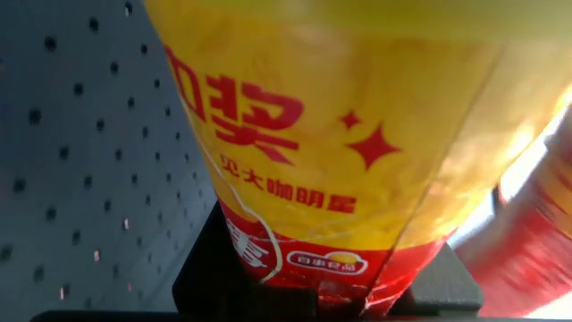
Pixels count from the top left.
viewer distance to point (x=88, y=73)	160 millimeters.
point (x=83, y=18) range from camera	150 millimeters.
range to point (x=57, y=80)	146 millimeters.
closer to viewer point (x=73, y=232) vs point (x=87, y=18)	Point (x=87, y=18).
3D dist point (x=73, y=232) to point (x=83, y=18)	119 millimeters.
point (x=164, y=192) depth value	247 millimeters.
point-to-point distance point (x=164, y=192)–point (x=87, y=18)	136 millimeters.
